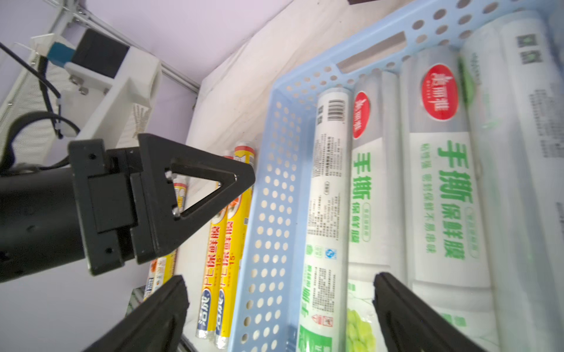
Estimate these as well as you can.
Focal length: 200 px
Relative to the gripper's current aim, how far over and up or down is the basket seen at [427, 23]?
13.0cm right, 12.0cm up
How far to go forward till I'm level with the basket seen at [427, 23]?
14.8cm
